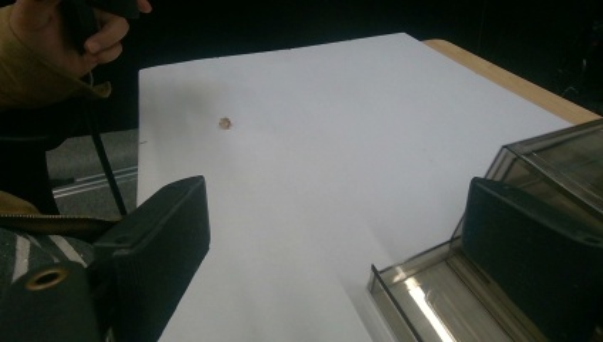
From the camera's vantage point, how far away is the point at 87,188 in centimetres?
124.8

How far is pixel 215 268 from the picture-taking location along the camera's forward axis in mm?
232

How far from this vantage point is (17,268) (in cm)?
23.5

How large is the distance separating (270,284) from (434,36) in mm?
1339

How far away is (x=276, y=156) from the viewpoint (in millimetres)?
335

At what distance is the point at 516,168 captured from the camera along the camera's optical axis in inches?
6.97

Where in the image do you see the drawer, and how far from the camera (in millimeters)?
[427,299], 214 millimeters

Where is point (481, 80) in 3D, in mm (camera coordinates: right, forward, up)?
(280, 477, 140)

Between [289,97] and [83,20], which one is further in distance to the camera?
[289,97]

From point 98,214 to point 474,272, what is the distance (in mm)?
1286

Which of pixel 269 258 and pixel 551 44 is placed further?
pixel 551 44

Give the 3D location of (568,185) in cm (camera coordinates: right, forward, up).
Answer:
(13.7, 15.7, -0.8)

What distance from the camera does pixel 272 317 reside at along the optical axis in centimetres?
20.5

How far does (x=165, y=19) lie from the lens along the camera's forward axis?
1005 mm

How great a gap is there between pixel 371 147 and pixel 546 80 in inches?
64.48

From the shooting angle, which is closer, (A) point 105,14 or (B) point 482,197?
(B) point 482,197

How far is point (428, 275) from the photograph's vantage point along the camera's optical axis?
0.746ft

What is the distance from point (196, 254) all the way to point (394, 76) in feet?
1.56
